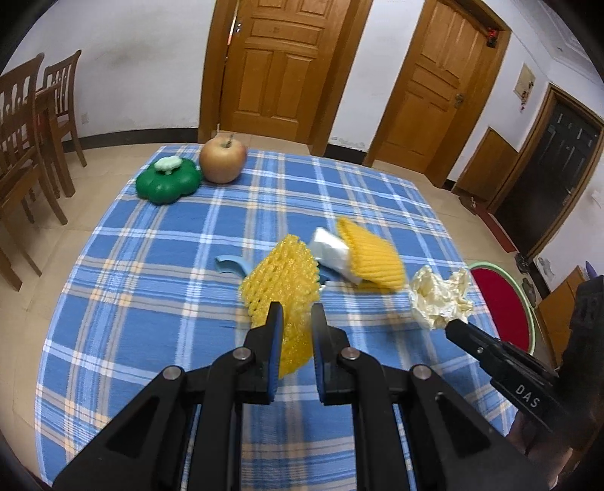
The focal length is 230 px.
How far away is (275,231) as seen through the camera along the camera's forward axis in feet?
0.877

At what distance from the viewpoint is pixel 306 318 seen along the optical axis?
0.127 m

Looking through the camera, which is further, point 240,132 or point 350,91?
point 240,132

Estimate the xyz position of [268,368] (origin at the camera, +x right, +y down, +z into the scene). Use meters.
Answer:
(-0.011, 0.042, 0.074)

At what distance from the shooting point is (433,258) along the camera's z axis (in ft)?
1.002

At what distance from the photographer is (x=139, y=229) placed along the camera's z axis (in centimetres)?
22.2

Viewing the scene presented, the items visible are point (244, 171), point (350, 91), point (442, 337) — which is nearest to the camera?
point (442, 337)

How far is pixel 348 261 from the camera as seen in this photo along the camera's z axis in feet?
0.731

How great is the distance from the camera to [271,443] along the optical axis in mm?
121

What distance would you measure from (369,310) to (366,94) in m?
1.689

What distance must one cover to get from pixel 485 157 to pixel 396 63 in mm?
1440

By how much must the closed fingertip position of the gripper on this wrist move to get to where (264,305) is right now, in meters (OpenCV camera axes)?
(-0.021, -0.001, 0.006)

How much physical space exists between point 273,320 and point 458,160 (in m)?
2.533

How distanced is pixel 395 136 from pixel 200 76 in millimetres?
1715

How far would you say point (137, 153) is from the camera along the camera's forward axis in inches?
50.84

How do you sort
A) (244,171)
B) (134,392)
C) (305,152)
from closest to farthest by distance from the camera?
1. (134,392)
2. (244,171)
3. (305,152)

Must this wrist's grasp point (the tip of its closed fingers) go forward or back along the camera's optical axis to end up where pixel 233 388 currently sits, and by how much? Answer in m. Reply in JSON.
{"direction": "back", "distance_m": 0.071}

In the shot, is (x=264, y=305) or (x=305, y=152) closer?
(x=264, y=305)

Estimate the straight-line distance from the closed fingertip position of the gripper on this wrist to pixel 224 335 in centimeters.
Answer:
8.2

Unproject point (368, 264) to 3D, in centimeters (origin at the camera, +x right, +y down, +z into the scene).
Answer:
(6.3, 1.3, 20.6)

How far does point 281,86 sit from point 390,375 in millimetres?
1930

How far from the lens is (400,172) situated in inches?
78.12

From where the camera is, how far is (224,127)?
5.569 ft

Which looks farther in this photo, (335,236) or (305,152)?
(305,152)

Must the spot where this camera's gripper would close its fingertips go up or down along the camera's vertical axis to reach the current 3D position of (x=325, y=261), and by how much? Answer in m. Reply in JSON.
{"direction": "up", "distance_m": 0.022}

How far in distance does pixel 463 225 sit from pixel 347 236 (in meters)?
2.010

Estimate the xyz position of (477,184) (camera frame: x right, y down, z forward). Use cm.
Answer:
(203.5, -74.1, 200.1)
